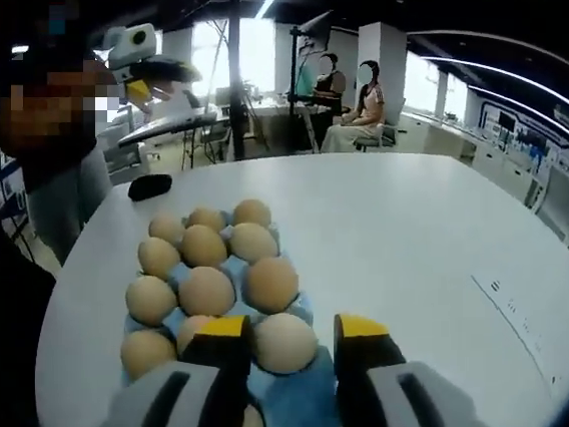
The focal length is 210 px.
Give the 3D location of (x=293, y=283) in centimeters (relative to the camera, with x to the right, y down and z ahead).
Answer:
(0.6, 4.9, 14.2)

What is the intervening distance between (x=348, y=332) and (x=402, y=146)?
3330 millimetres

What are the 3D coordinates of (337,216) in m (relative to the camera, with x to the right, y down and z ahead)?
(0.075, 0.004, 0.295)

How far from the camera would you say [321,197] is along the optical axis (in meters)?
0.337

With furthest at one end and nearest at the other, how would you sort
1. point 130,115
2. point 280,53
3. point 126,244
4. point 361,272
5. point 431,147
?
point 280,53 > point 431,147 > point 130,115 > point 126,244 > point 361,272

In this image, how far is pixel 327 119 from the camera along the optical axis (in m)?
2.069

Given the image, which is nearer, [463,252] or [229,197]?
[463,252]

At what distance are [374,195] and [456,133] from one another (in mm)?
2911

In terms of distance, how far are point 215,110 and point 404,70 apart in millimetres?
4390

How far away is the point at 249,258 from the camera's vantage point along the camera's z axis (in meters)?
0.170

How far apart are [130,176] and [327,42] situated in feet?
5.381

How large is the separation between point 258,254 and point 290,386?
0.107 meters

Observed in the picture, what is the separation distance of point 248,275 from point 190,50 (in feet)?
14.804

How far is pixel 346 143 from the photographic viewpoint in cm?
185.5

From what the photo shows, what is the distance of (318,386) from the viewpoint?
0.296 feet

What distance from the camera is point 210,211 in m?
0.214

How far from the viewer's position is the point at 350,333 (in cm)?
8.4

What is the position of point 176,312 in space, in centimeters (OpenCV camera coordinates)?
(-7.8, 7.0, 12.5)

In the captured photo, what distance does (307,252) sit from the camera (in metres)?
0.234

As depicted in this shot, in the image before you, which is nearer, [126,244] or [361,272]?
[361,272]

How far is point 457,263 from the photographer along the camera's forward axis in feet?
0.666

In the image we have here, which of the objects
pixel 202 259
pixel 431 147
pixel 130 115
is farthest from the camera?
pixel 431 147

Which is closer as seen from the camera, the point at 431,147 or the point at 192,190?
the point at 192,190
